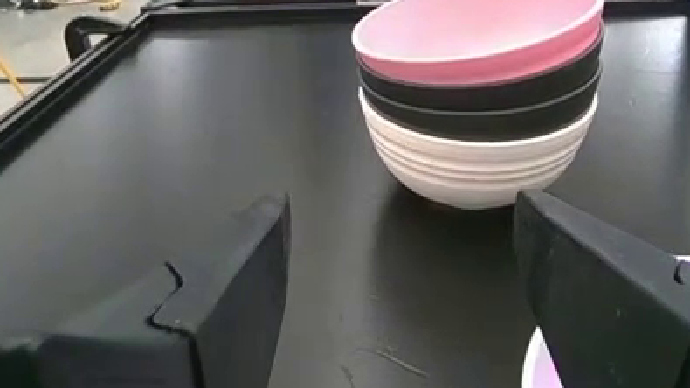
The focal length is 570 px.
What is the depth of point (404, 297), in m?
0.318
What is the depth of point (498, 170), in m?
0.314
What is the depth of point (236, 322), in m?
0.072
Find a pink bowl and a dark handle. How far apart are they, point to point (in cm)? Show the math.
Pink bowl: at (486, 28), depth ≈ 40.5 cm
Dark handle: at (82, 27), depth ≈ 68.8 cm
Gap in the image plane ≈ 42.9 cm
Depth gap = 68.8 - 40.5 = 28.3 cm
Total distance = √(gap in the image plane² + depth gap²) = √(42.9² + 28.3²) = 51.4 cm
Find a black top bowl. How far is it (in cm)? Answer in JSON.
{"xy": [533, 121], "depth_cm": 30.8}
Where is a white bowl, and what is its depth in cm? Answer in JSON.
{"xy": [472, 152], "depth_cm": 30.9}
